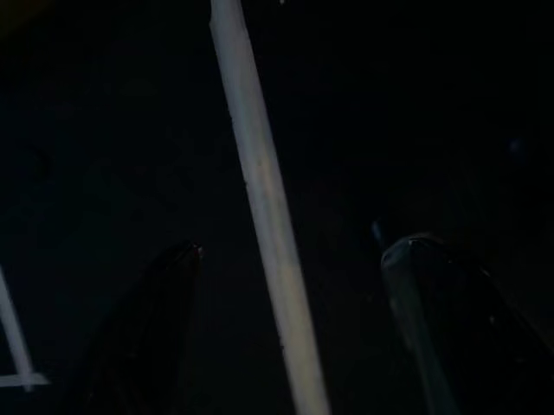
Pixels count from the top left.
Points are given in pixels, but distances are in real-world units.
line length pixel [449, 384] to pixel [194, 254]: 0.070 m
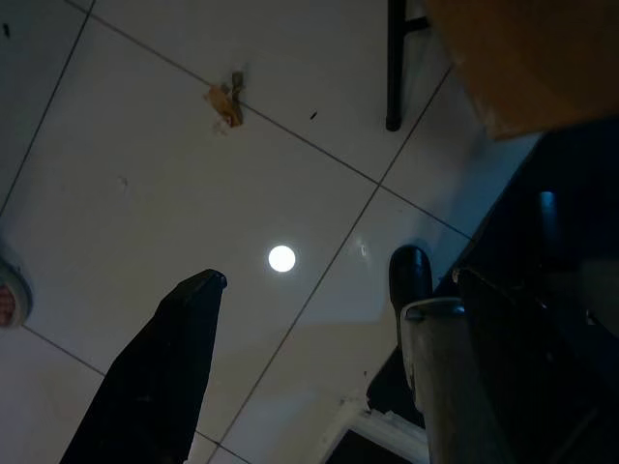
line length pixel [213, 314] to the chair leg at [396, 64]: 0.487 m
